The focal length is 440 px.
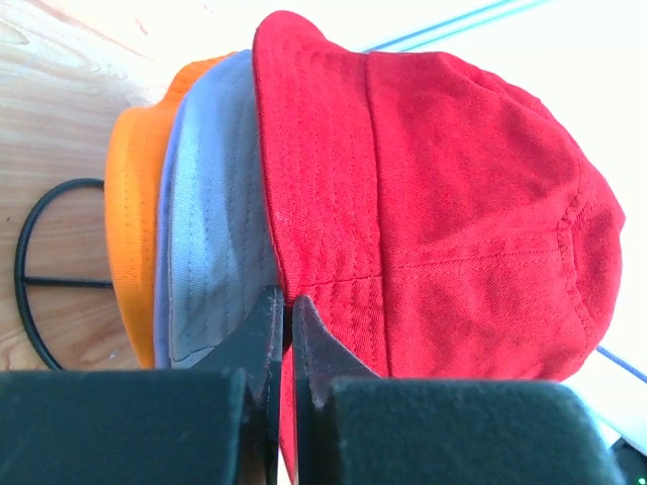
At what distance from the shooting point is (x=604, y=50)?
722 millimetres

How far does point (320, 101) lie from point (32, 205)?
182 millimetres

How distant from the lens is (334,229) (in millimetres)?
148

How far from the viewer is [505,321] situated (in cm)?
16.9

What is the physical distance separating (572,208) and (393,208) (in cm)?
7.9

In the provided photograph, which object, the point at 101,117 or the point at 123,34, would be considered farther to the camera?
the point at 123,34

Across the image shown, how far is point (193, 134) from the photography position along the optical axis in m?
0.141

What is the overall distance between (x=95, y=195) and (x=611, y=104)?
0.775 meters

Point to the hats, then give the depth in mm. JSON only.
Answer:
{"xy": [421, 203], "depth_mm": 164}

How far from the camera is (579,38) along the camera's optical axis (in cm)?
72.8

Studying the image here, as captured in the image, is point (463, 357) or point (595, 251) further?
point (595, 251)

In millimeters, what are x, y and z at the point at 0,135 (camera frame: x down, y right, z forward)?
(-58, -176, 224)

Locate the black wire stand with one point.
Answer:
(24,280)

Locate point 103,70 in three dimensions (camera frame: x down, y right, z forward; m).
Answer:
(-0.131, -0.168, 0.319)

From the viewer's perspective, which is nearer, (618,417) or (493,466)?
(493,466)

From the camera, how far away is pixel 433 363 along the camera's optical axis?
0.161m

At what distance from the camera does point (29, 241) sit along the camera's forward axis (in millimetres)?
226

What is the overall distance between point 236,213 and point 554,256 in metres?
0.126

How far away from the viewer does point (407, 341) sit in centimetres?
15.5
